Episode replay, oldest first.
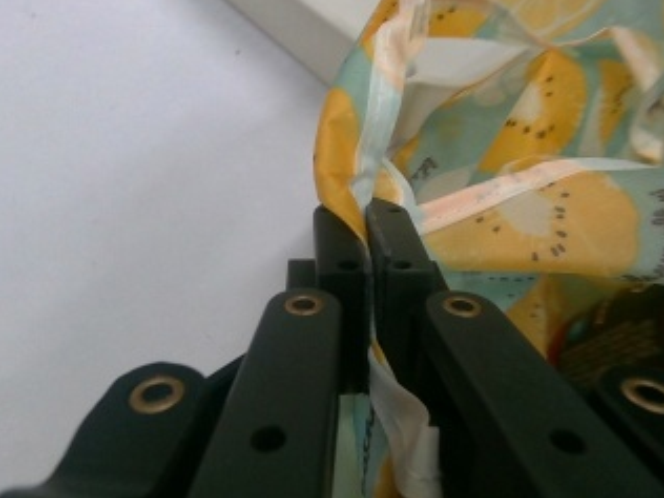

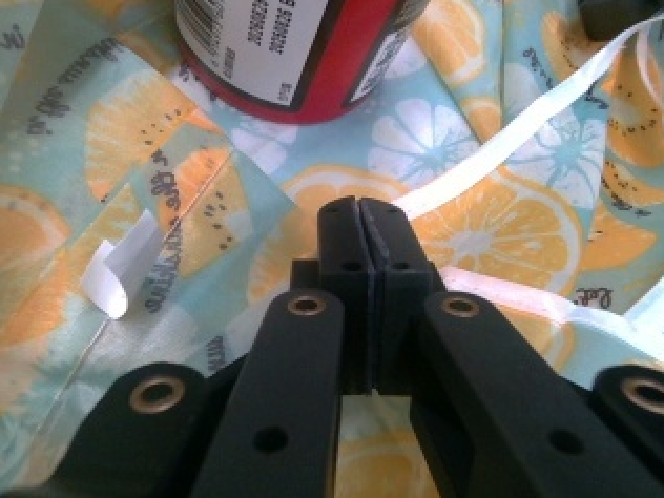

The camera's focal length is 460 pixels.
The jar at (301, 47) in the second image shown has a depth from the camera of 10 centimeters.
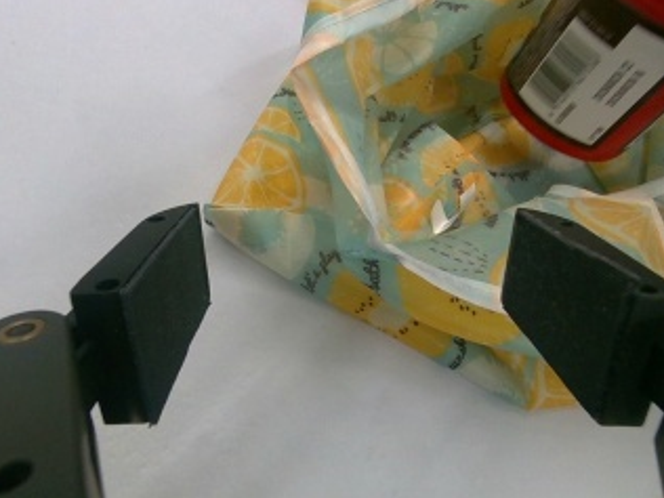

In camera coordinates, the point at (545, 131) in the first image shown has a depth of 16 centimeters.
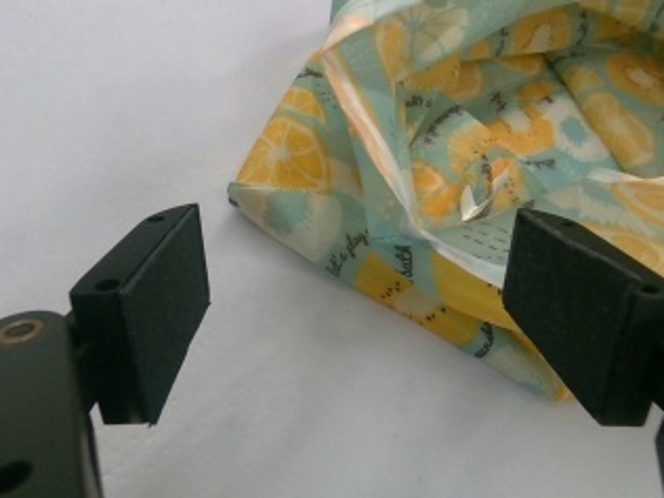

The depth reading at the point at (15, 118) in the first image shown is 19 centimeters.
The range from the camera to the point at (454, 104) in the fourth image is 21 centimeters.
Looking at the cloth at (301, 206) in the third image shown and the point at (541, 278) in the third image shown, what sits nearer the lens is the point at (541, 278) in the third image shown.
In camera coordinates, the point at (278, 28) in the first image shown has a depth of 22 centimeters.
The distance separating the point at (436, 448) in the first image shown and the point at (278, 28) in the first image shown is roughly 21 centimeters.
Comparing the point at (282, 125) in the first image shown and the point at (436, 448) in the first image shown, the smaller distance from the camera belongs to the point at (436, 448) in the first image shown.
